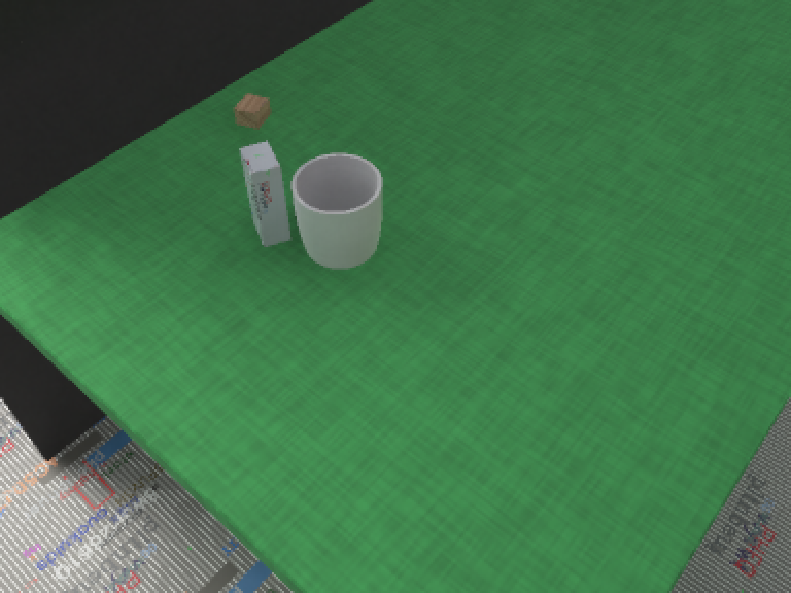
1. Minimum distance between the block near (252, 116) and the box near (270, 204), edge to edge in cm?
14.9
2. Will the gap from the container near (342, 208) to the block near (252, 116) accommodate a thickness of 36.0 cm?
nope
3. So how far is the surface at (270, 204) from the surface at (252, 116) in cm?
19.7
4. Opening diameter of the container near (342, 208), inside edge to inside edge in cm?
7.8
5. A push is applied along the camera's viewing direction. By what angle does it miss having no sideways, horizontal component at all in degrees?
40
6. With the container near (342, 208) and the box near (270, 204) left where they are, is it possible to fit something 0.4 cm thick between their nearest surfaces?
yep
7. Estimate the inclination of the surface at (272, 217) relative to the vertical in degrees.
0
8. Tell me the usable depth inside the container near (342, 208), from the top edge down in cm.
7.3
